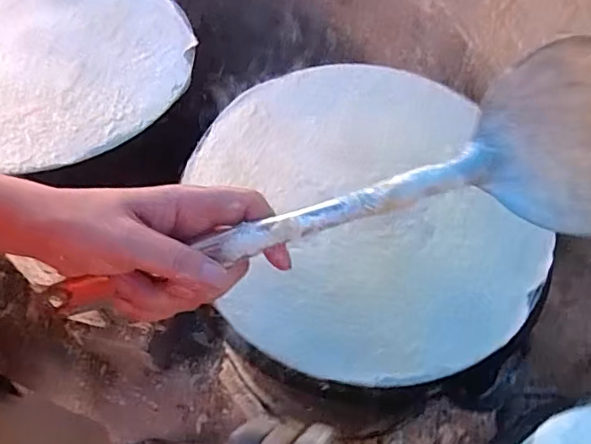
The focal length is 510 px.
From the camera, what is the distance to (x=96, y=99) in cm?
58.5

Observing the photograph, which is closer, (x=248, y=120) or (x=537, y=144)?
(x=537, y=144)

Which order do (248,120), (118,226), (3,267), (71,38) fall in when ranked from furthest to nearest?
(3,267) > (71,38) > (248,120) > (118,226)

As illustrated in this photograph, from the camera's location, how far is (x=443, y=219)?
1.686ft

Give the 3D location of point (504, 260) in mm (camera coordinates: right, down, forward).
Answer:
(201, 36, 499)

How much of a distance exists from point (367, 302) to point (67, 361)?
3.350ft

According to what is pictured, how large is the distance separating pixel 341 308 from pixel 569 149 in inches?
10.10

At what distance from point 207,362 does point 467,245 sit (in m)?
0.918

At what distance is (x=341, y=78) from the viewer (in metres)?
0.609

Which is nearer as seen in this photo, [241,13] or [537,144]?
[537,144]

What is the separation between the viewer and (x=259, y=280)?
481 millimetres

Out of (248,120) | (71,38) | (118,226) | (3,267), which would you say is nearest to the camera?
(118,226)

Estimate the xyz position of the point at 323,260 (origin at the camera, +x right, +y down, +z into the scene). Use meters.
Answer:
(0.026, 0.037, 0.492)

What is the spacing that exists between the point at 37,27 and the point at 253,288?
0.456 meters

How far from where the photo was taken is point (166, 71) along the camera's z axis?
2.054 ft

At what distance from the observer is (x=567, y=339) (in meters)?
0.965

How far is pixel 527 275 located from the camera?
492mm

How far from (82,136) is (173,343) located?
820 mm

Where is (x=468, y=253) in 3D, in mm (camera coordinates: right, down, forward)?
(168, 30, 502)

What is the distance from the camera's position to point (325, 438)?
34.7 centimetres

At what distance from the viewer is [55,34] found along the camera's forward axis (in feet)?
2.098

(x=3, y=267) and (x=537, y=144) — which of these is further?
(x=3, y=267)

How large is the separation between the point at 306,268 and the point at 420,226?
0.400ft
